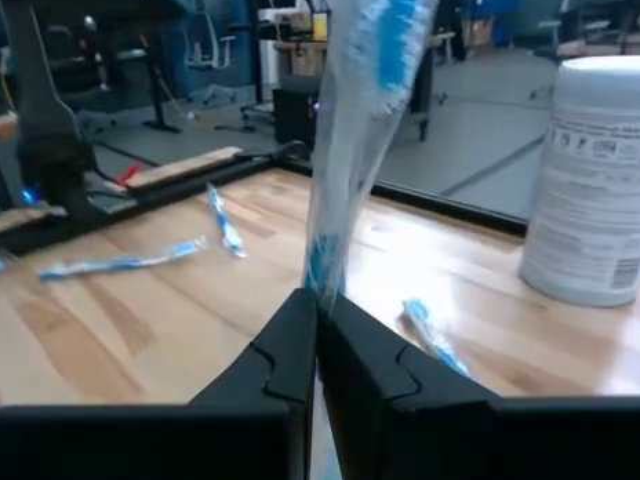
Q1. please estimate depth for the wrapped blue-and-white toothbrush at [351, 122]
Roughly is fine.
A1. Maybe 4 in.

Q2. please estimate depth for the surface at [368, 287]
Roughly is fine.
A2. Maybe 19 in.

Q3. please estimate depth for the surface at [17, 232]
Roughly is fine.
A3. Maybe 22 in.

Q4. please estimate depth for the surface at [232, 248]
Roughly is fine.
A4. Maybe 22 in.

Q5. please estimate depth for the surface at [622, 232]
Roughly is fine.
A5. Maybe 16 in.

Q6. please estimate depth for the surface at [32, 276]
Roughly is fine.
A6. Maybe 20 in.

